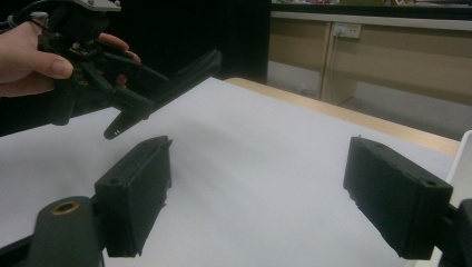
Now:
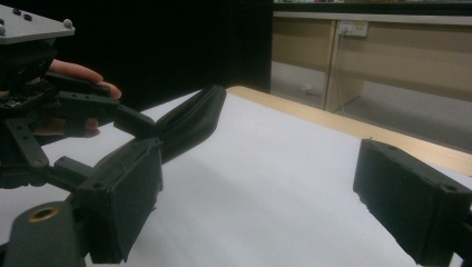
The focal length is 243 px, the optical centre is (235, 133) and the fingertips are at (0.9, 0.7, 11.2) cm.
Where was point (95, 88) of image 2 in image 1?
[123, 54]
